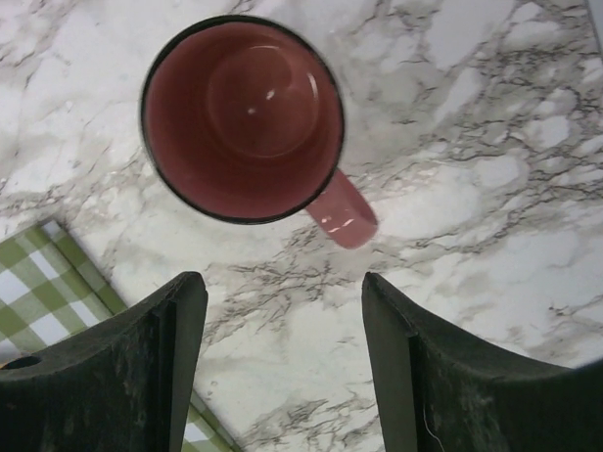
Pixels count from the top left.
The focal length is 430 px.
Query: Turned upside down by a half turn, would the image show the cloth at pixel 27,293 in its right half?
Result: yes
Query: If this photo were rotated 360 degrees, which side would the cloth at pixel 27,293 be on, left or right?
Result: left
